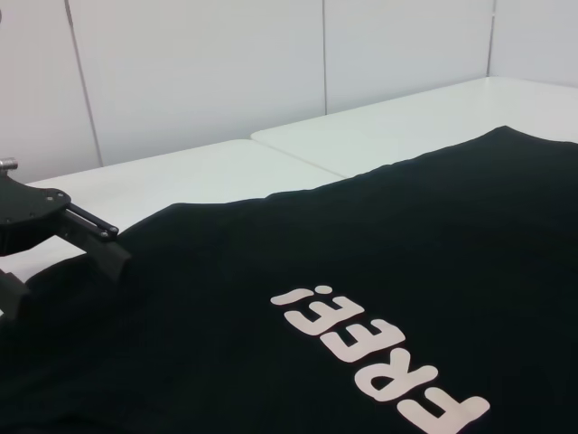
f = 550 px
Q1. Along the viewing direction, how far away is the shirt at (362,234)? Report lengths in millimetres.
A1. 519 mm

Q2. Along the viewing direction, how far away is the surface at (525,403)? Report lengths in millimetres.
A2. 307 mm

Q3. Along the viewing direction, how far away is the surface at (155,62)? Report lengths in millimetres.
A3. 804 mm

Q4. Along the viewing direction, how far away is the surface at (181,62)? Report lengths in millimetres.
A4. 822 mm

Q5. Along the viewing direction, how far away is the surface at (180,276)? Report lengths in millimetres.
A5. 460 mm

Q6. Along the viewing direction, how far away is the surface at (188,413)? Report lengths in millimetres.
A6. 311 mm

